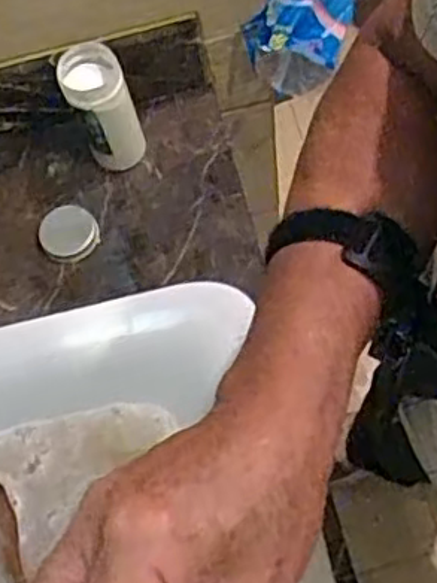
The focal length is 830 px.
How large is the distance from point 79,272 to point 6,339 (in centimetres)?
14.0

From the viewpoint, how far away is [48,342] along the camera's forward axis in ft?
2.38

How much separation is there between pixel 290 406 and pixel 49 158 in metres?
0.62

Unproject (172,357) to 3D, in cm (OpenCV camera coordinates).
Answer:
(-3.9, 5.5, 72.3)

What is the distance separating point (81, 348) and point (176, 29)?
13.16 inches

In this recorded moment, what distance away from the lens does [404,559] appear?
1335 mm

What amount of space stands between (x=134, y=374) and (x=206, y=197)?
0.731 ft

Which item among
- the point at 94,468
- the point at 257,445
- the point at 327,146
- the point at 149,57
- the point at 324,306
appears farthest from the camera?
the point at 149,57

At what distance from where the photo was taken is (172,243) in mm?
849

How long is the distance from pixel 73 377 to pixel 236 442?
1.388 feet

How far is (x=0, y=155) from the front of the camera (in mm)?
898

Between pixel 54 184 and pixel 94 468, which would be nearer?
pixel 94 468

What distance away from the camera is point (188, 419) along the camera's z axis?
0.72 m

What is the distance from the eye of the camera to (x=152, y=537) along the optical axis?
0.30 m

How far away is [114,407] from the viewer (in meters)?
0.73

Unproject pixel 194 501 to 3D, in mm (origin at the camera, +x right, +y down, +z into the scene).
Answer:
(-8, 75, 310)

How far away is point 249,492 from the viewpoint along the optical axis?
1.034ft

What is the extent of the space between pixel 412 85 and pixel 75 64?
0.43 m

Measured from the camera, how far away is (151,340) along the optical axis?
72.3 cm

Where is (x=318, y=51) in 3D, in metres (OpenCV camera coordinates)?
(0.111, -0.268, 0.905)

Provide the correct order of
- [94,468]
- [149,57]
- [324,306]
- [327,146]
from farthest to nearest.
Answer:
[149,57]
[94,468]
[327,146]
[324,306]

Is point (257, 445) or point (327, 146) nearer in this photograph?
point (257, 445)
